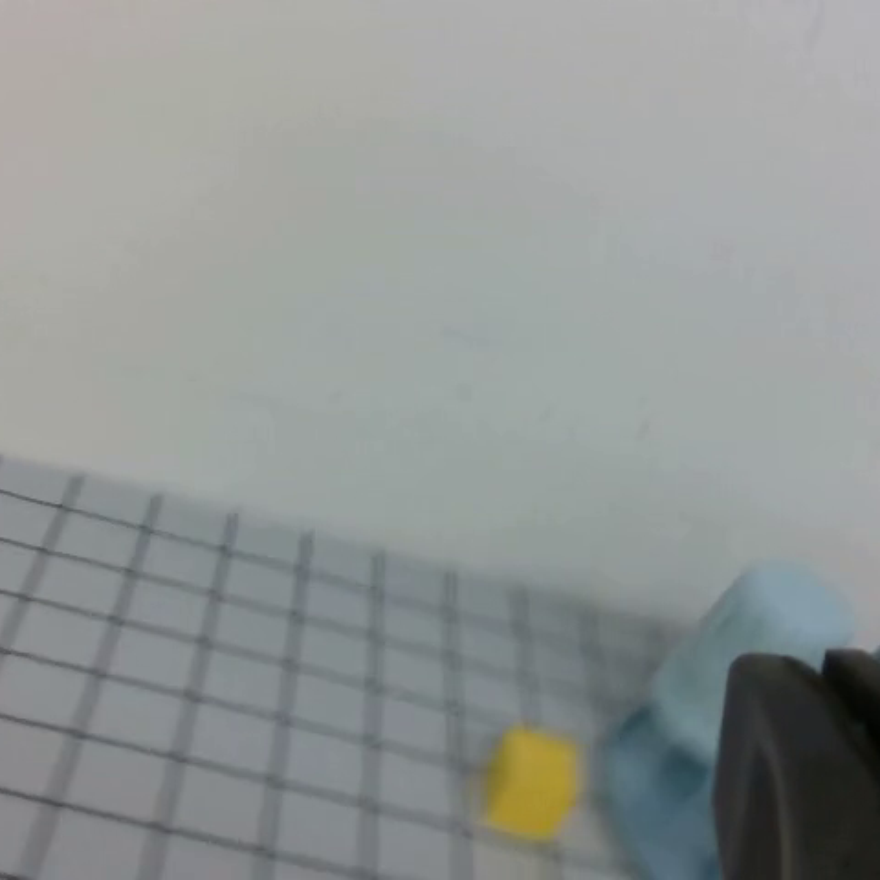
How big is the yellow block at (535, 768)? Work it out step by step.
Actual span ≈ 5.3 cm
Edge pixels: (519, 835), (545, 732)
Span in pixels = √((545 - 519)² + (835 - 732)²) = 106 px
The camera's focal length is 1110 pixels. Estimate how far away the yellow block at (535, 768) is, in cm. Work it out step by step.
Distance from the camera = focal length · actual span / span in pixels = 1110 · 5.3 / 106 = 55.5 cm
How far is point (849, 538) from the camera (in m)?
0.720
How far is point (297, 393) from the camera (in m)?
0.658
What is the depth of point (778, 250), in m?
0.620
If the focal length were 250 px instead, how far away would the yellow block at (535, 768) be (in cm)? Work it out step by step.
Distance from the camera = focal length · actual span / span in pixels = 250 · 5.3 / 106 = 12.5 cm
